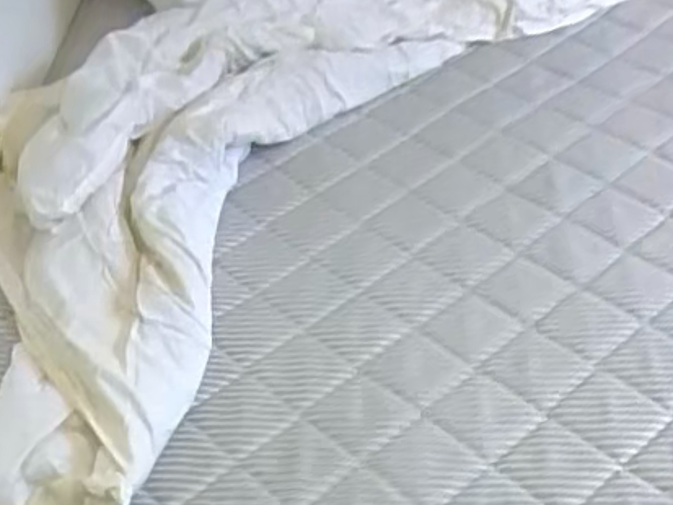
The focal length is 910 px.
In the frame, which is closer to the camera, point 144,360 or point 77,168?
point 144,360

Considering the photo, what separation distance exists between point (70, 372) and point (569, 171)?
819 millimetres

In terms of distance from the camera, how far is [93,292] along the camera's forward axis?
1.288 metres

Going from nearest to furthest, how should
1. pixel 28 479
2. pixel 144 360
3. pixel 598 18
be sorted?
pixel 28 479
pixel 144 360
pixel 598 18

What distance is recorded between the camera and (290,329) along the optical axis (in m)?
1.267

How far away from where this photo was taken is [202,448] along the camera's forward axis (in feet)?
3.698

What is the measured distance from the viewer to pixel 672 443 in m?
1.102

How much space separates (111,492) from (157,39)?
872 mm

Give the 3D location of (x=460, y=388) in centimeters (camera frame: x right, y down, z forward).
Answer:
(15.6, 17.3, 117.2)

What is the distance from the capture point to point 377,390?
3.850 ft

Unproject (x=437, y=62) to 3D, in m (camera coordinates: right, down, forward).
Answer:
(0.183, -0.346, 1.668)

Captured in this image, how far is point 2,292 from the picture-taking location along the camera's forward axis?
4.434ft

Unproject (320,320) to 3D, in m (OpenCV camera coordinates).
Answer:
(-0.023, 0.094, 1.272)

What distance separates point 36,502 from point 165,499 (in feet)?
0.482

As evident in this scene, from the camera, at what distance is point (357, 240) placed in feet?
4.510

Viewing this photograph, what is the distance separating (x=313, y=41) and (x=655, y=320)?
731 millimetres

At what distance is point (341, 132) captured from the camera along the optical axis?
1.564 metres

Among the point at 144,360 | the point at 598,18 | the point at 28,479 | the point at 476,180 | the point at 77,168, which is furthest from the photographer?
the point at 598,18

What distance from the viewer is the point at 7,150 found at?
1570mm

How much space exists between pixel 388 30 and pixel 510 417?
85.5 cm

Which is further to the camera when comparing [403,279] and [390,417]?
[403,279]

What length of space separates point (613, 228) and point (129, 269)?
702 mm
